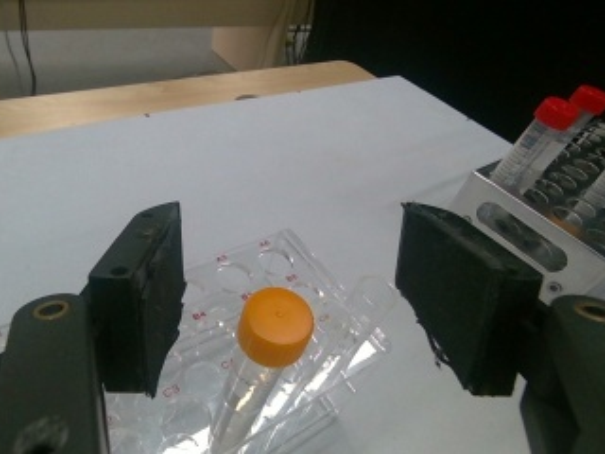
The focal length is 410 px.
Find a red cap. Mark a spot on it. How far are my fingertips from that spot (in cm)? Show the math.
Where the fingertips would meet: at (285, 234), depth ≈ 11.2 cm
Red cap: at (556, 112), depth ≈ 24.8 cm
Ahead = object depth - fingertip depth = 24.8 - 11.2 = 13.6 cm
Right of the fingertips ≈ 17.8 cm
Down from the fingertips ≈ -7.2 cm
Distance = √(ahead² + right² + down²) = √(13.6² + 17.8² + (-7.2)²) = 23.5 cm
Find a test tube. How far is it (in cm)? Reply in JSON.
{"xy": [539, 144], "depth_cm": 26.6}
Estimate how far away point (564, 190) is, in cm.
29.4
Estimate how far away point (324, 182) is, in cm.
37.9
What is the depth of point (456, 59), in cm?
103.5
